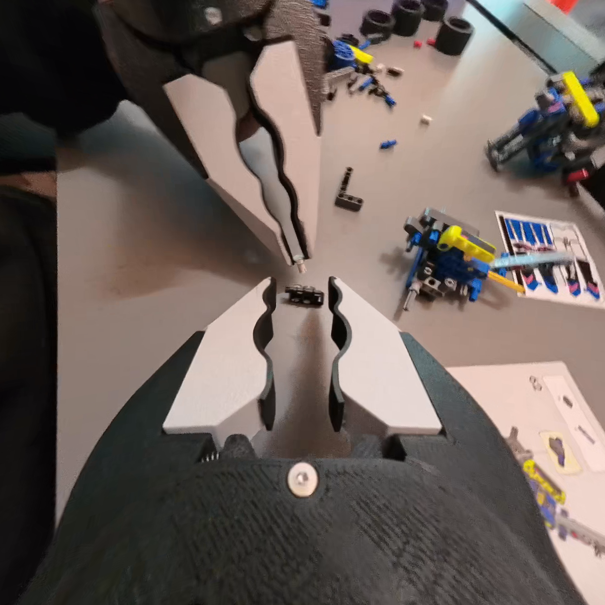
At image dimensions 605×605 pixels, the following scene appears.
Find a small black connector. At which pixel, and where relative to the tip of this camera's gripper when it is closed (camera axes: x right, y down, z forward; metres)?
(305,294), offset (0.002, 0.009, 0.020)

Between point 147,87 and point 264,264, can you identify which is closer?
point 147,87

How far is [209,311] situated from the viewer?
0.17 metres

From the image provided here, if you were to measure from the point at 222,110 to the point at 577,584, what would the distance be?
0.29 meters

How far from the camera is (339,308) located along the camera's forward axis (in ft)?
0.34

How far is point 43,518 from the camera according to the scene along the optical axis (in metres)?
0.12

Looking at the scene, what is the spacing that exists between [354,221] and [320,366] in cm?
12.3

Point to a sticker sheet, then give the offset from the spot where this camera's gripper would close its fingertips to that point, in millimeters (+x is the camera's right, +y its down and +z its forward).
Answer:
(533, 233), offset (207, -48, 75)

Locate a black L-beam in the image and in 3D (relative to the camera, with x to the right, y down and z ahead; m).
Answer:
[348, 202], at (0.038, -0.082, 0.210)

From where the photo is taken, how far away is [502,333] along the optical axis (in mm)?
185

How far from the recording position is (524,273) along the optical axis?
0.21 m

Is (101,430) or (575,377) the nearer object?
(101,430)

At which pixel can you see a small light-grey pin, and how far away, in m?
[299,266], 0.163 m

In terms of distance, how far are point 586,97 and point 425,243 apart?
187 millimetres

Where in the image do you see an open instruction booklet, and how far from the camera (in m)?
(540,425), 0.159 m

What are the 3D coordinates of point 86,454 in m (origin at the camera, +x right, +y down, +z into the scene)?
(-0.111, 0.078, 0.131)

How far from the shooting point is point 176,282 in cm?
17.3

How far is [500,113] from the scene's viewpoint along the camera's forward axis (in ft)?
0.97

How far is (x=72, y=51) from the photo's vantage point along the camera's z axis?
160 mm

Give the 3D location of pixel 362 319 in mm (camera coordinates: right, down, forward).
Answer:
(23, 7, 99)

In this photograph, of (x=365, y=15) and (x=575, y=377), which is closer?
(x=575, y=377)

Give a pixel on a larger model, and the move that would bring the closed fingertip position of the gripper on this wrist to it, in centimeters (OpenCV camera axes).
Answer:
(557,131), offset (21.9, -13.3, 6.5)

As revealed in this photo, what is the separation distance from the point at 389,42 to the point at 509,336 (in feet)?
1.31
